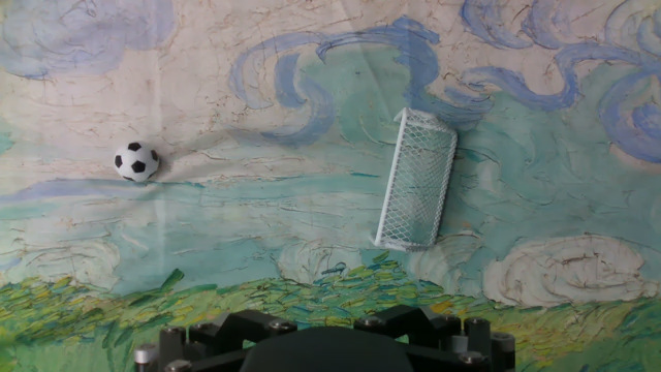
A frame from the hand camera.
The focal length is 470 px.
Q: Which has the larger depth value, the spot at (397, 169) or the spot at (62, 212)?
A: the spot at (62, 212)
Q: Find the depth of the spot at (18, 157).
A: 41.0cm
Q: From the camera, how far is the spot at (644, 331)?
A: 42.2cm
Q: Compute the depth of the spot at (300, 297) in camera coordinates.
A: 41.6cm
Q: In the actual world, the spot at (644, 331) is how far from the spot at (18, 157)?
A: 58.0cm
Q: I'd like the distance from the camera to the spot at (153, 126).
A: 41.3cm
Q: How far does the spot at (168, 272) lie from the point of view of this shot?
A: 41.3cm
Q: how far apart the spot at (397, 169) and the spot at (300, 297)
A: 15.0cm
